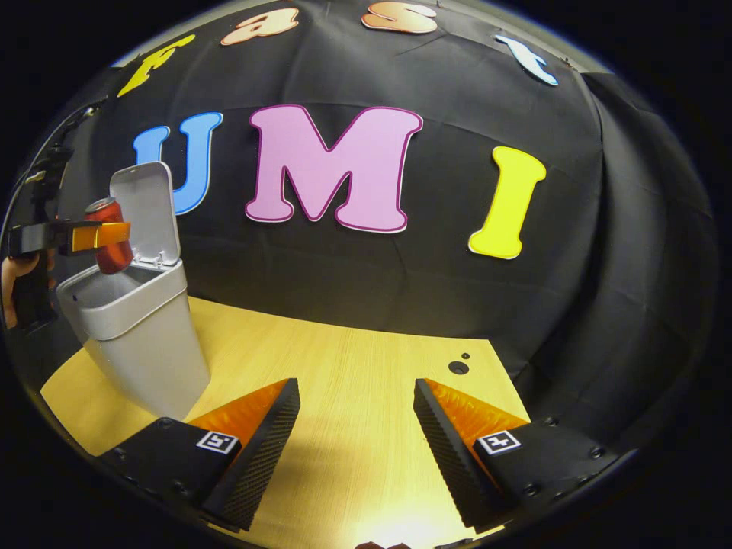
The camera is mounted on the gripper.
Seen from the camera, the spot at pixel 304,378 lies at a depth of 44.3 centimeters.
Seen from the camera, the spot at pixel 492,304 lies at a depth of 57.6 centimeters.
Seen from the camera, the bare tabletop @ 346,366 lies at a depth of 50.1 centimeters.
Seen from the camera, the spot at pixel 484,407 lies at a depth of 9.6 centimeters.
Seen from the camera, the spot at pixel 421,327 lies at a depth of 62.8 centimeters.
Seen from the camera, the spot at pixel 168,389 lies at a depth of 25.2 centimeters.
